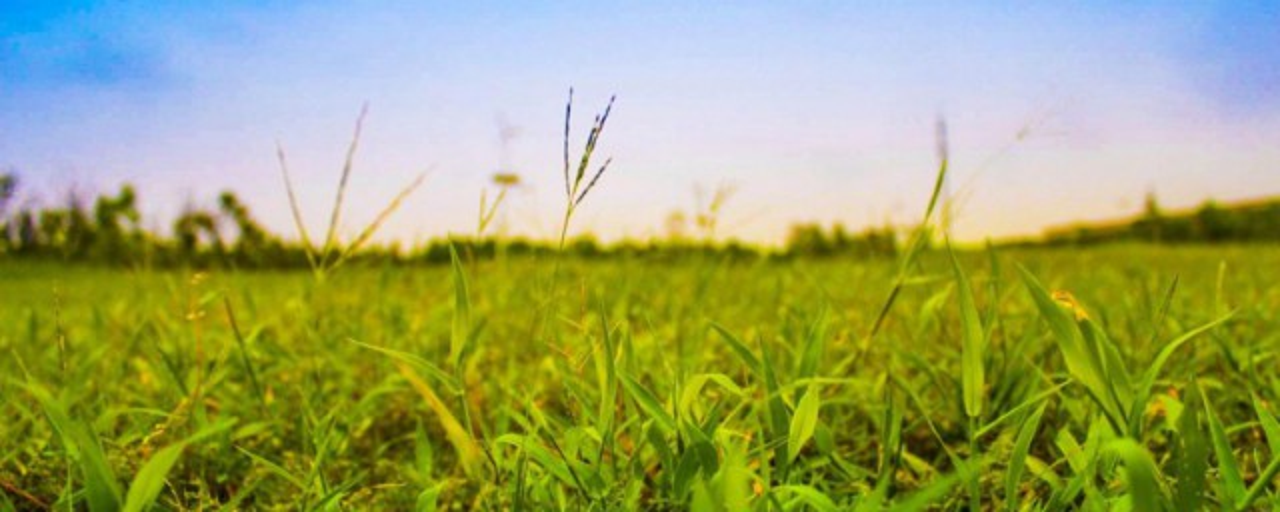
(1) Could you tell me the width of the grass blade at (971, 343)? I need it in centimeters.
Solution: 0.9 cm
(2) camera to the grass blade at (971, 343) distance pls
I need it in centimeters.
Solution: 47.1 cm
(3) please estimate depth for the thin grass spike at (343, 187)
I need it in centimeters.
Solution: 57.8 cm
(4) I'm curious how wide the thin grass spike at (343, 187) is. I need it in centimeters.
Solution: 0.3 cm
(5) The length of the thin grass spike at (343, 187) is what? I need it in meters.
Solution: 0.088 m
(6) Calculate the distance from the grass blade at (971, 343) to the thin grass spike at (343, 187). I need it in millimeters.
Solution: 336 mm
